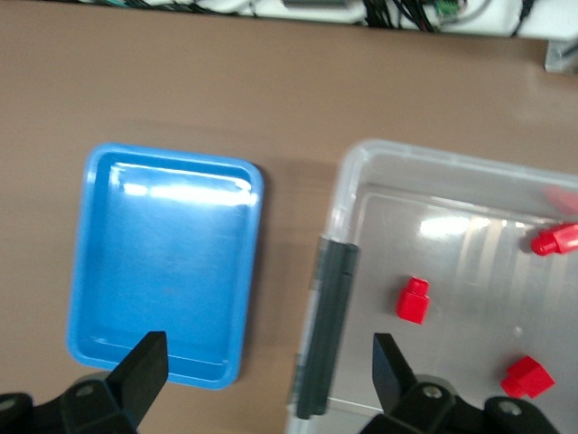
Prompt: If the image is split into two equal columns numbered 0 and 1 from the right, which holds the red block at pixel 413,299, column 0 or column 1?
(1) column 1
(2) column 0
Response: 2

Prompt: If a crop mistakenly cut the tray at pixel 163,262 out of the photo, which half was removed, right or left?
(1) left
(2) right
Response: 1

